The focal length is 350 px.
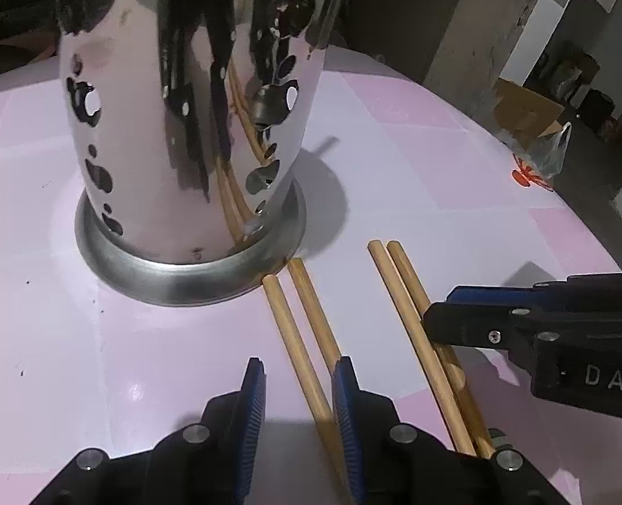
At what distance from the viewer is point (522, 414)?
145 millimetres

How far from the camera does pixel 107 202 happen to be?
113 millimetres

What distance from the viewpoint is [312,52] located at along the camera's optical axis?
0.312ft

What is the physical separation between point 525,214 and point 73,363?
0.31m

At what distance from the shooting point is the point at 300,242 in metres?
0.17

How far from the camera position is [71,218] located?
0.498ft

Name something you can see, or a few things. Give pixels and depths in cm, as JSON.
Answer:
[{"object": "shiny perforated steel utensil holder", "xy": [188, 105], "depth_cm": 8.5}]

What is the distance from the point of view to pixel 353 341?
150mm

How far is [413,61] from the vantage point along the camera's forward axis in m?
0.40

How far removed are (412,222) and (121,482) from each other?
0.19 metres

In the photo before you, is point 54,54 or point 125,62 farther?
point 54,54

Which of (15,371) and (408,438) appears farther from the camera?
(15,371)

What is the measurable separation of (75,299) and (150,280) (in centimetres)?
3.8

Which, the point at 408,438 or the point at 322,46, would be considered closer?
the point at 408,438

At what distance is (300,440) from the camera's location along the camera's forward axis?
119 millimetres

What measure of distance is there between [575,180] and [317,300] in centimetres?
235.6

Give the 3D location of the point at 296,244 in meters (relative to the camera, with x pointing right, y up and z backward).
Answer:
(-0.007, 0.004, -0.172)

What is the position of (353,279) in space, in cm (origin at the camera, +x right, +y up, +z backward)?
(2.0, -1.3, -17.0)
